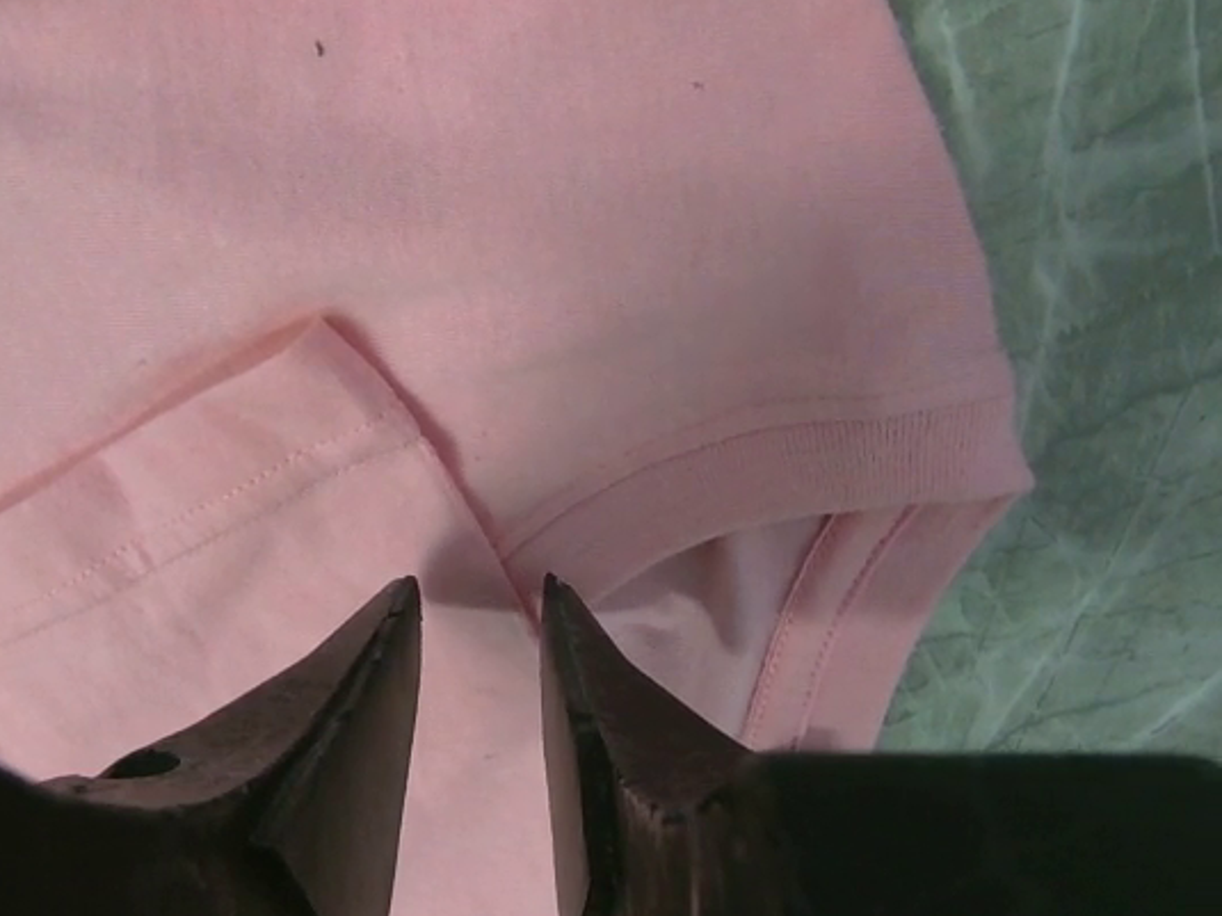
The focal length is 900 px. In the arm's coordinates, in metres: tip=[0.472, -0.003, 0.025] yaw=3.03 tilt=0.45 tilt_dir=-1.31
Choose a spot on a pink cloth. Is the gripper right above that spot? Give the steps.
Pink cloth: pixel (220, 288)
Going straight down, the gripper lands at: (488, 572)
Error right in the image ≈ -0.043 m
Error up in the image ≈ 0.049 m
Image right, in the arm's axes = (cos(yaw), sin(yaw)) = (cos(3.03), sin(3.03)) = (-0.994, 0.111)
Image up, in the arm's axes = (-sin(yaw), cos(yaw)) = (-0.111, -0.994)
Move = error right × image right + error up × image up = -0.043 × (-0.994, 0.111) + 0.049 × (-0.111, -0.994) = (0.037, -0.053) m
New position = tip + move = (0.472, -0.003) + (0.037, -0.053) = (0.509, -0.056) m
Distance to move = √(0.037² + (-0.053)²) = 0.065 m
Lined up (within 0.02 m)? 0.065 ≥ 0.02, so no
